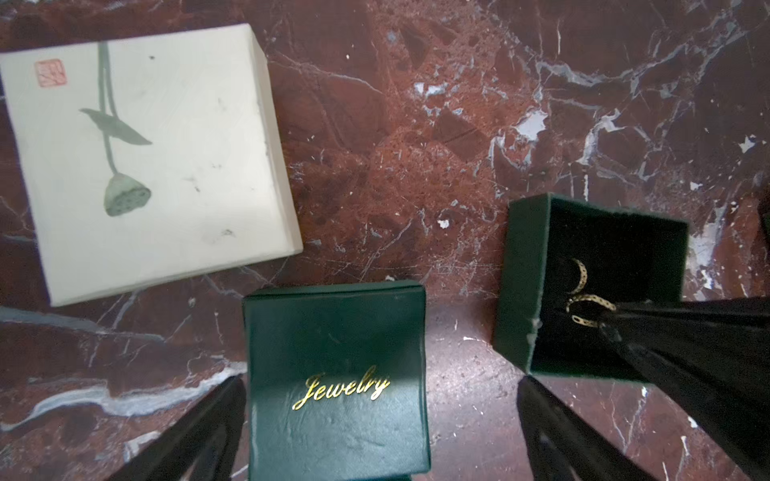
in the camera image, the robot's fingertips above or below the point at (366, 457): Above
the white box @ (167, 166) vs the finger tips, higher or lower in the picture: Higher
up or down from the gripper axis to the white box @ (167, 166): Up
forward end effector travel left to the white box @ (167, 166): 40 millimeters
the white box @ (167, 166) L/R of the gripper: Left
